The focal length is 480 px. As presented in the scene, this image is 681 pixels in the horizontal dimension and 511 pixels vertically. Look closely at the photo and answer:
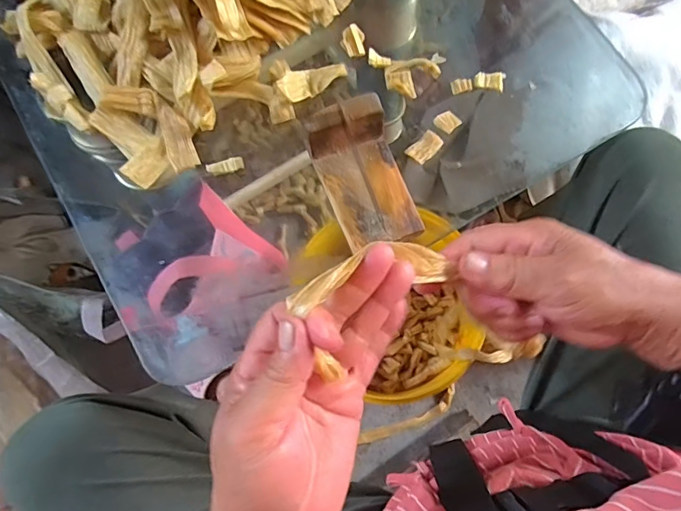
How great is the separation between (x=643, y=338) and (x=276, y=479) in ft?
0.708

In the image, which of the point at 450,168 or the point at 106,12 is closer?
the point at 106,12

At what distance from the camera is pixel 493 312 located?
27.1 centimetres

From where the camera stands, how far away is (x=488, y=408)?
30.73 inches

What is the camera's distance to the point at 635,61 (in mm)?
689

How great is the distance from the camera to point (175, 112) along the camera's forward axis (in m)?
0.425

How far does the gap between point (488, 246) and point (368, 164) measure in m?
0.153

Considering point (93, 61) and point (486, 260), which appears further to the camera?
point (93, 61)

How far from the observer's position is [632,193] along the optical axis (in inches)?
15.10

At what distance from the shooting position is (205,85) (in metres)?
0.414

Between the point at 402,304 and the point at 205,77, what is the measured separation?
0.271 m

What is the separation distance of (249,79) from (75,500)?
35.5cm

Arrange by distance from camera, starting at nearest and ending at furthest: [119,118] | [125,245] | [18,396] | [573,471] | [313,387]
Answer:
[313,387], [573,471], [119,118], [125,245], [18,396]

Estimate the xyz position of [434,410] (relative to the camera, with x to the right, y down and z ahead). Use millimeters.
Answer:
(159, 261, 783)

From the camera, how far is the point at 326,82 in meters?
0.431

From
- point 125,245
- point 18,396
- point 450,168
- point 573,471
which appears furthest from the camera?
point 450,168

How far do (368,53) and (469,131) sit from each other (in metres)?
0.454

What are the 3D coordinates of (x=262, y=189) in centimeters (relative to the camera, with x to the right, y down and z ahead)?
(-13.6, -11.6, 87.4)

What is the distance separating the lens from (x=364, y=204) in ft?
1.265

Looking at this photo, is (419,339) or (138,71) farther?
(419,339)

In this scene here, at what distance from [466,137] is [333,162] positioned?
524 mm

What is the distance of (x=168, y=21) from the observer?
1.399 ft

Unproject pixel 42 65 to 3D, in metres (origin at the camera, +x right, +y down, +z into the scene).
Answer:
(-0.258, -0.164, 0.449)
